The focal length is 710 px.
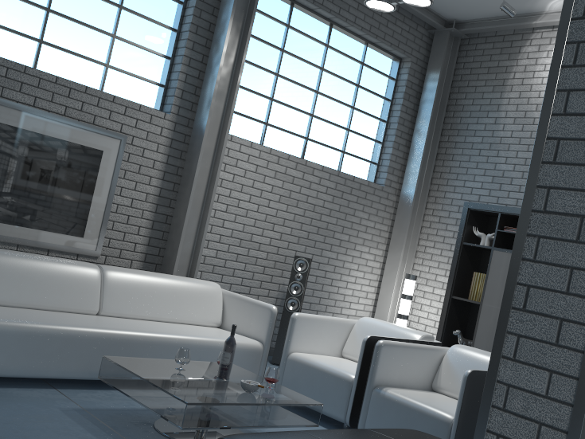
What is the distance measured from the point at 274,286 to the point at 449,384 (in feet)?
9.00

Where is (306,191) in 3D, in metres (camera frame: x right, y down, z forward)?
(0.14, -0.28, 7.18)

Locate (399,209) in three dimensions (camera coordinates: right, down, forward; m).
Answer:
(1.22, -0.11, 7.92)

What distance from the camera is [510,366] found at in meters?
1.97

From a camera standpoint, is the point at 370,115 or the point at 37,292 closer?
the point at 37,292

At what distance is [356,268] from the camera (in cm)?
777

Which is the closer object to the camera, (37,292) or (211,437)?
(211,437)

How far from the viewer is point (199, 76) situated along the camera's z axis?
6252 millimetres

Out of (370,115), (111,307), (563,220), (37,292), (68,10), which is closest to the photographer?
(563,220)

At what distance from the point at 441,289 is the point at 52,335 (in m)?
4.60

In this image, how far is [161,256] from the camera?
20.4 ft

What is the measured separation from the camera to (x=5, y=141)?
5274 mm

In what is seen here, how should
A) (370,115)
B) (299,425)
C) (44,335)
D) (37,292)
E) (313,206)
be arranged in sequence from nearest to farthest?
(299,425), (44,335), (37,292), (313,206), (370,115)

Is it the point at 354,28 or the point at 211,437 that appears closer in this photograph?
the point at 211,437

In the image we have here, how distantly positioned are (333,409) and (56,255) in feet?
8.24

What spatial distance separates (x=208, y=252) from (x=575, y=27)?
485 centimetres

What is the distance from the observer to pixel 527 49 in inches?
292

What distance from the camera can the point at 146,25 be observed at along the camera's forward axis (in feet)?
20.0

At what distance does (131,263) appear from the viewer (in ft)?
19.8

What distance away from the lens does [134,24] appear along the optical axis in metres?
6.03

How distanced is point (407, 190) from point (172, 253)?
3.03 m

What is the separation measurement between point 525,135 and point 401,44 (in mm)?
1734

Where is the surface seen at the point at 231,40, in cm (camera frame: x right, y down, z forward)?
(-53, -155, 616)
